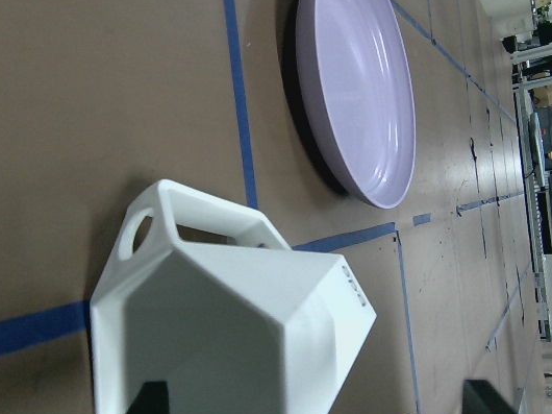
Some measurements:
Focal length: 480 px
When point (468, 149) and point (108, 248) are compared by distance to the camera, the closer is point (108, 248).
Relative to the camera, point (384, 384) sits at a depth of 39.7 centimetres.
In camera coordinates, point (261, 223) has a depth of 22.9 centimetres.
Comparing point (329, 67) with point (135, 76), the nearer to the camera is point (135, 76).
